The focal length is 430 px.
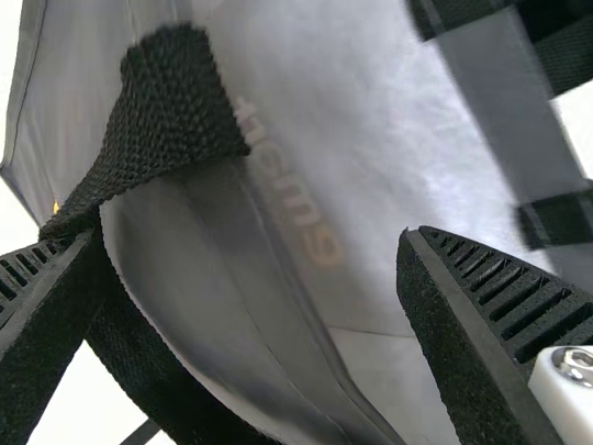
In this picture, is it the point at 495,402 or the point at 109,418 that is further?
the point at 109,418

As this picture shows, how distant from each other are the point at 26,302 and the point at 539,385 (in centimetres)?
8.9

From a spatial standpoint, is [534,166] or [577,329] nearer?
[577,329]

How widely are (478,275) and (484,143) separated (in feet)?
0.441

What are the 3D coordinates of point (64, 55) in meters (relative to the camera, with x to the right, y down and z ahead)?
(-0.092, -0.066, 0.165)

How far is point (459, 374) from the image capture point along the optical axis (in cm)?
8.0

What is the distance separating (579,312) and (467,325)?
0.020 m

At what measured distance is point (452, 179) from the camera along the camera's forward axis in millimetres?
226

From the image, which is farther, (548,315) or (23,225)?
(23,225)

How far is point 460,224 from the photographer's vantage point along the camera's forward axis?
234 mm

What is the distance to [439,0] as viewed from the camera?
18.0 cm

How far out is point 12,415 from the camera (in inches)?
2.83

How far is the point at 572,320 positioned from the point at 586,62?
0.140 metres

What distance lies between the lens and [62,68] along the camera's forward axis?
17.2 cm

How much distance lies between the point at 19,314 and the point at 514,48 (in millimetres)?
192

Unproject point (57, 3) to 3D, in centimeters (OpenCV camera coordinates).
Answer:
(-9.0, -8.2, 15.5)

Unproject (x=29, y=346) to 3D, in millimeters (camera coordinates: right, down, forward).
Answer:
(-49, 23, 77)

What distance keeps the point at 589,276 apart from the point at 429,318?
15.9 cm

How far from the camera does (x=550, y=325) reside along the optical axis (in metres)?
0.076

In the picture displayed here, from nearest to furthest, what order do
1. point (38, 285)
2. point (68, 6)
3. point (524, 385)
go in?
point (524, 385), point (38, 285), point (68, 6)

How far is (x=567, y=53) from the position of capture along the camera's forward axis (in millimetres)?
174

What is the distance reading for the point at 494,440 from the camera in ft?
0.221

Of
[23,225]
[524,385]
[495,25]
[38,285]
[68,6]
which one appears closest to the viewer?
[524,385]
